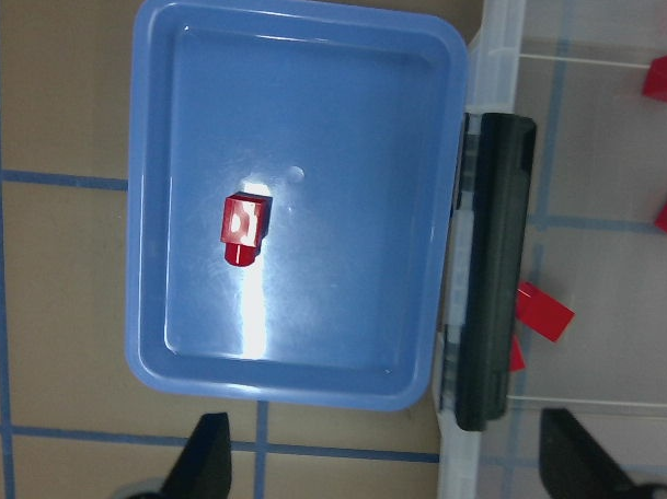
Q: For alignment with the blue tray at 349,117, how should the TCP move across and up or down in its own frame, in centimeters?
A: Move the gripper 0.6 cm left and 12.9 cm up.
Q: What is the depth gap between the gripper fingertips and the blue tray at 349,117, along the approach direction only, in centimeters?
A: Something like 27.1 cm.
